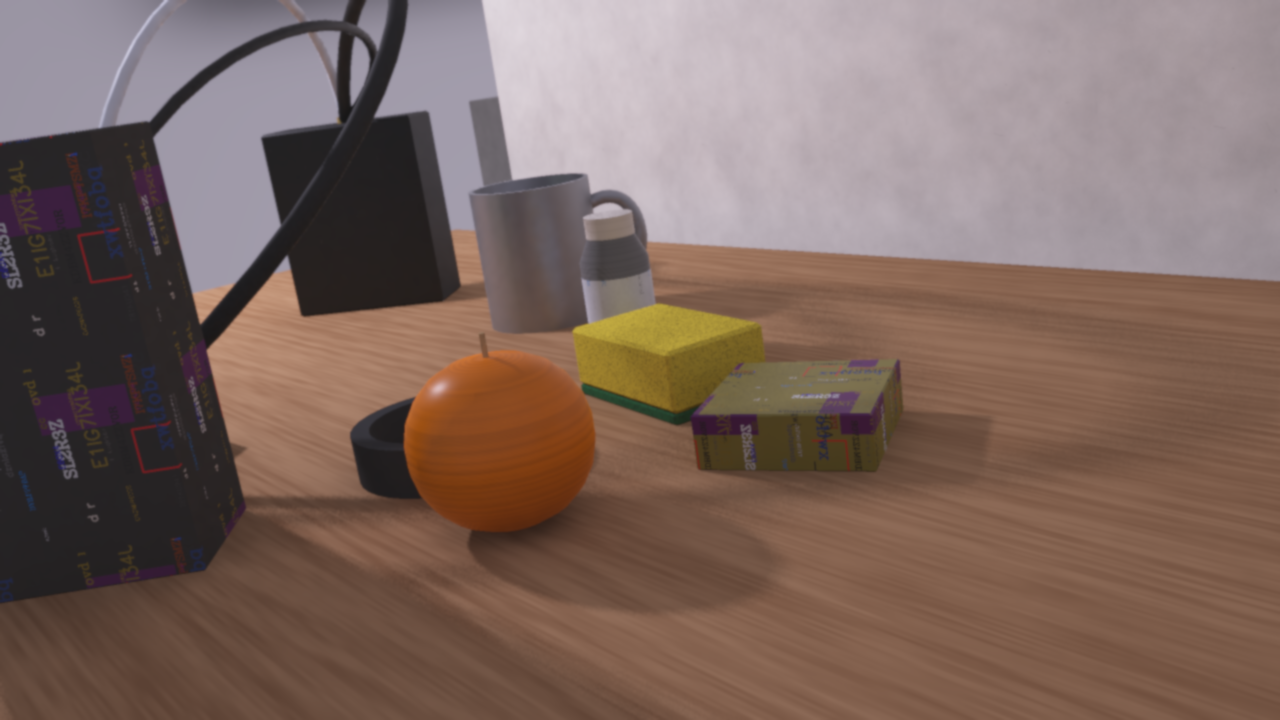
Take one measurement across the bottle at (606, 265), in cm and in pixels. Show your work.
Actual size ≈ 4.2 cm
Edges: (580, 269), (648, 259)
Size in pixels = √((648 − 580)² + (269 − 259)²) = 69 px
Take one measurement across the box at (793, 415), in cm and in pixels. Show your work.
Actual size ≈ 9.7 cm
Edges: (692, 415), (900, 415)
Size in pixels = 900 − 692 = 208 px
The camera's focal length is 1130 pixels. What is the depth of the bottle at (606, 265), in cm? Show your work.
Distance from the camera = focal length × actual size / size in pixels = 1130 × 4.2 / 69 = 68.8 cm
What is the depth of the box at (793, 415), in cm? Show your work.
Distance from the camera = focal length × actual size / size in pixels = 1130 × 9.7 / 208 = 52.7 cm
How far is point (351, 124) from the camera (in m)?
0.58
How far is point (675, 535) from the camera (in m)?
0.44
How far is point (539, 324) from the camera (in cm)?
80.0
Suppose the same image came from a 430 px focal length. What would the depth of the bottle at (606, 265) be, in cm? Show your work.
Distance from the camera = focal length × actual size / size in pixels = 430 × 4.2 / 69 = 26.2 cm
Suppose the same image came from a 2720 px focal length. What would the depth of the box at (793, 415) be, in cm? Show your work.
Distance from the camera = focal length × actual size / size in pixels = 2720 × 9.7 / 208 = 126.8 cm
